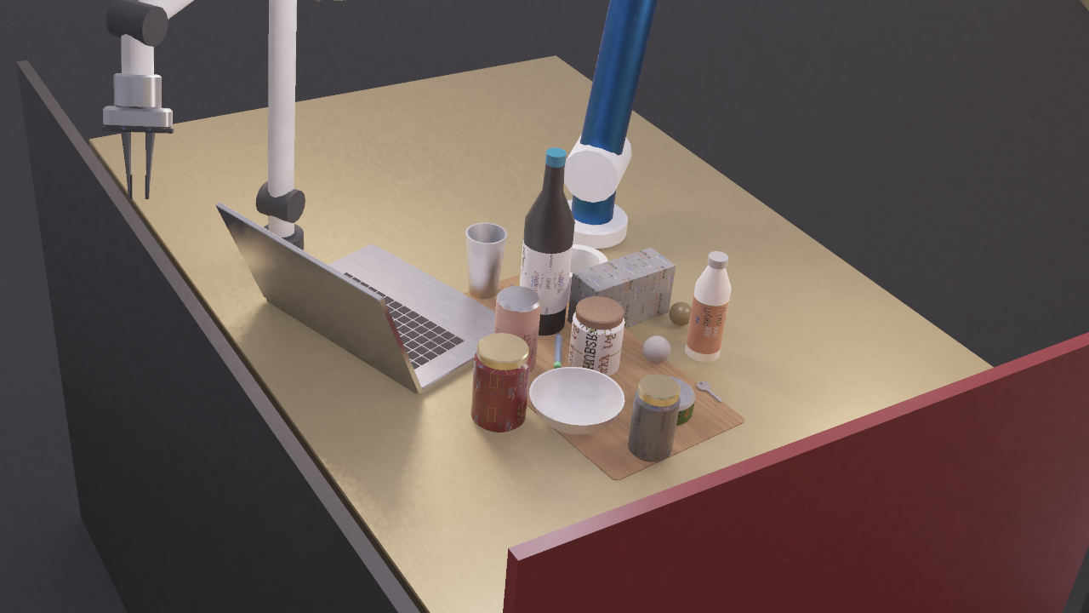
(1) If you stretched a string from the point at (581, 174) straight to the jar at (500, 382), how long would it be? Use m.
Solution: 0.55 metres
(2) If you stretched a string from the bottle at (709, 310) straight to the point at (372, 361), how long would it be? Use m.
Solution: 0.51 metres
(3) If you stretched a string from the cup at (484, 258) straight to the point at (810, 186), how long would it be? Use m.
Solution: 2.64 metres
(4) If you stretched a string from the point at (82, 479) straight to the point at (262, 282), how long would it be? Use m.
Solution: 1.03 metres
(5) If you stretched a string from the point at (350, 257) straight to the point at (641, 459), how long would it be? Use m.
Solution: 0.65 metres
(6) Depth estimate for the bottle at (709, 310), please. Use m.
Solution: 2.10 metres
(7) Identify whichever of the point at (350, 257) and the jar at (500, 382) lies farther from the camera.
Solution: the point at (350, 257)
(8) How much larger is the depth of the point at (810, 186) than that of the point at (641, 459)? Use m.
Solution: 2.70 metres
